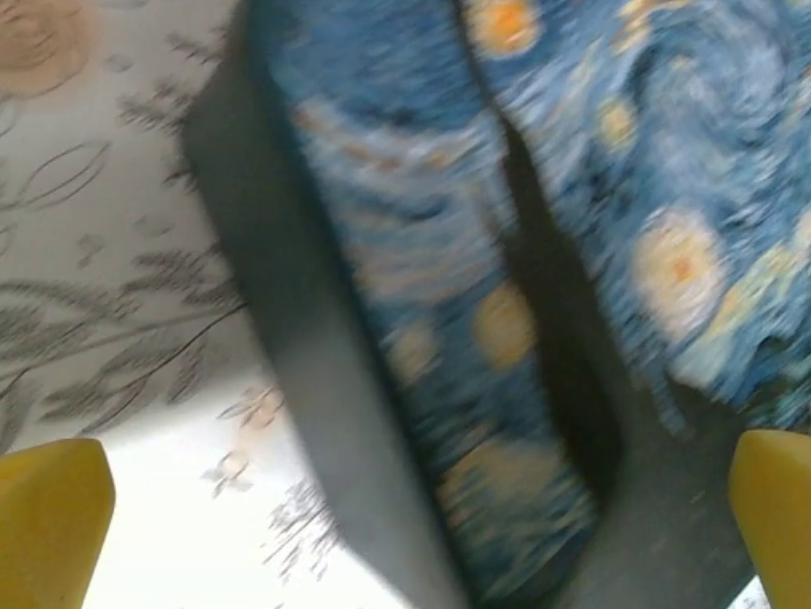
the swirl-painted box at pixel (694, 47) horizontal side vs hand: Right.
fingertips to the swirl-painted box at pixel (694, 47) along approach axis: 0.051 m.
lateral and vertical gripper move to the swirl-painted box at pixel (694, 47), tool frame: 0.052 m right, 0.052 m up.
